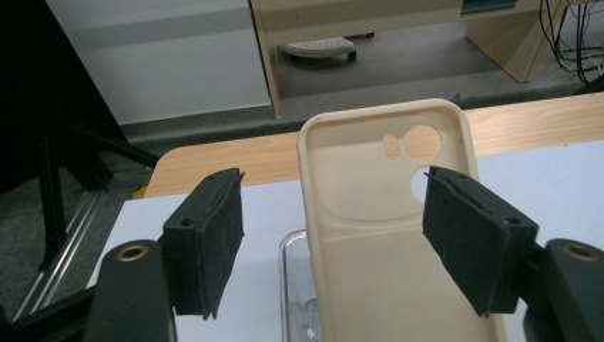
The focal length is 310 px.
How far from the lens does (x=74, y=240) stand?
112.2cm

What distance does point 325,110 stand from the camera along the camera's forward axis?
1.457 m

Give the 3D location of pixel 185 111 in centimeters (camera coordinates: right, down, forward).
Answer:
(-53.1, -26.7, 139.8)

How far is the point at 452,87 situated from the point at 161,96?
1336 mm

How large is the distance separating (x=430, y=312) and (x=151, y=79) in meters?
1.389

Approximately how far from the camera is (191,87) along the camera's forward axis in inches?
51.75

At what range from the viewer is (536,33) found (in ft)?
4.306

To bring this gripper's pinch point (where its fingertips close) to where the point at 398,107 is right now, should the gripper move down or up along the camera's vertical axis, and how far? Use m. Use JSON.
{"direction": "up", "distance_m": 0.038}

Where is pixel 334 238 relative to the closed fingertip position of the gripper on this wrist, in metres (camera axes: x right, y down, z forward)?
(0.006, 0.026, 0.038)

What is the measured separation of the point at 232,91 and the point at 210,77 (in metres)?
0.111

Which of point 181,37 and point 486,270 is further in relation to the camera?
point 181,37

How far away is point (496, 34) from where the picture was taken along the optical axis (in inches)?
61.03

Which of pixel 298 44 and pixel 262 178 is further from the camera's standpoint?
pixel 298 44

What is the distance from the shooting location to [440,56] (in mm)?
1686

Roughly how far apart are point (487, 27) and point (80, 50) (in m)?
1.895

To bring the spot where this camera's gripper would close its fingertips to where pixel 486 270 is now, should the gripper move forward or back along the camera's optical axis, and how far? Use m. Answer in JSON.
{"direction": "back", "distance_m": 0.039}

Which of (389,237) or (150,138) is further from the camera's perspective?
(150,138)

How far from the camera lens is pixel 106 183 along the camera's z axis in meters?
1.276

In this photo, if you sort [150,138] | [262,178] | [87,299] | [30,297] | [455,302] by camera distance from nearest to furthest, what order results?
[87,299] < [455,302] < [262,178] < [30,297] < [150,138]

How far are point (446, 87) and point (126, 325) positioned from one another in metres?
1.657

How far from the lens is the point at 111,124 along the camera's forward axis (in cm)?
123.9

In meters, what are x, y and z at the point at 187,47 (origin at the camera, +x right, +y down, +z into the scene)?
(-0.448, -0.476, 1.190)

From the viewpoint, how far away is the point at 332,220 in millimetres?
153

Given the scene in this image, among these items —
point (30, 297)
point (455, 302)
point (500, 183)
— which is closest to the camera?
point (455, 302)

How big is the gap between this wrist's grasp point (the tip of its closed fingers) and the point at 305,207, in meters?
0.036

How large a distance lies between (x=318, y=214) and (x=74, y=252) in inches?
50.07

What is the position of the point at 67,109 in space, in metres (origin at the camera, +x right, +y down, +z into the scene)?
(-0.830, -0.217, 1.079)
